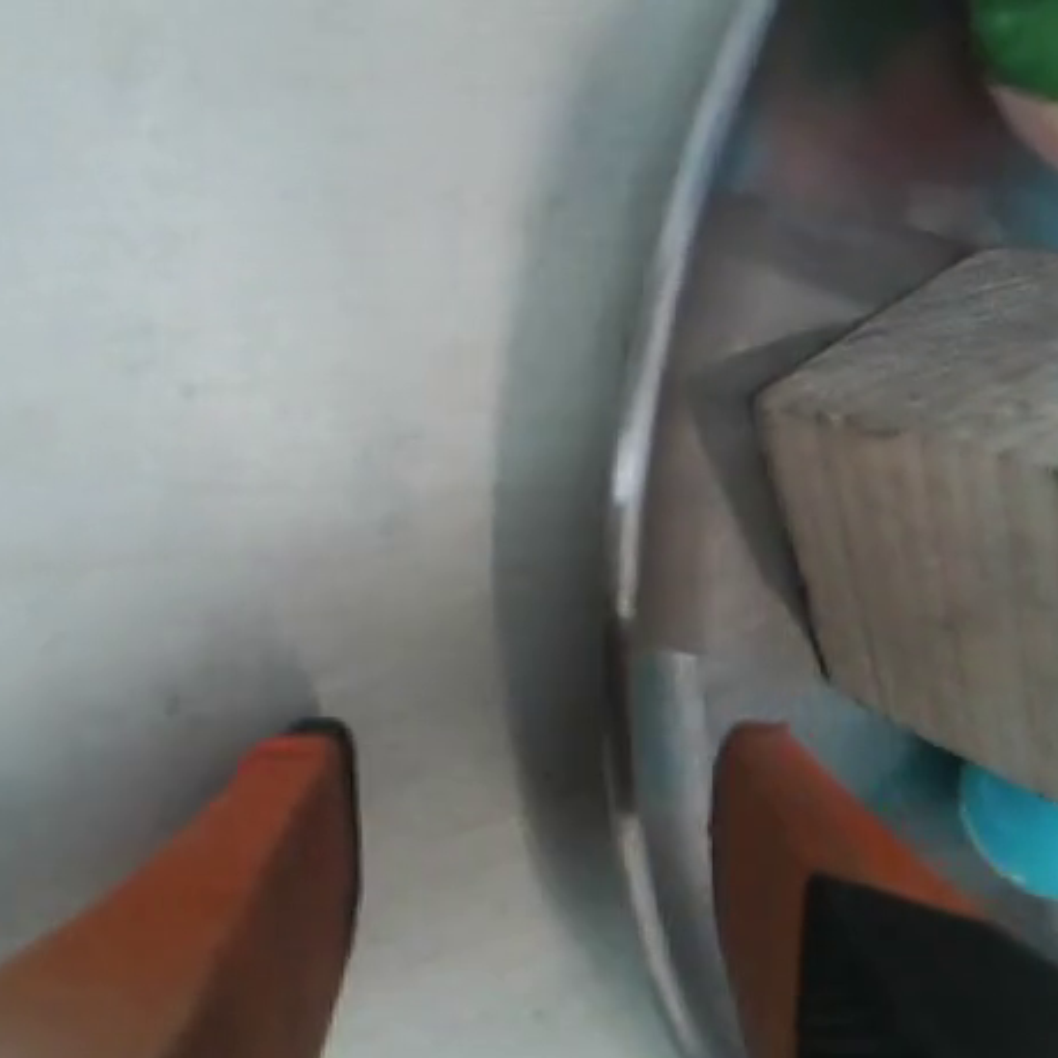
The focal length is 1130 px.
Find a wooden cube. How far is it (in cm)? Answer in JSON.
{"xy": [1022, 471], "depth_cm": 11.4}
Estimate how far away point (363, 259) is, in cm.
11.6
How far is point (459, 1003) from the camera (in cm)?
14.4
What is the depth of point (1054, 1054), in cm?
6.5
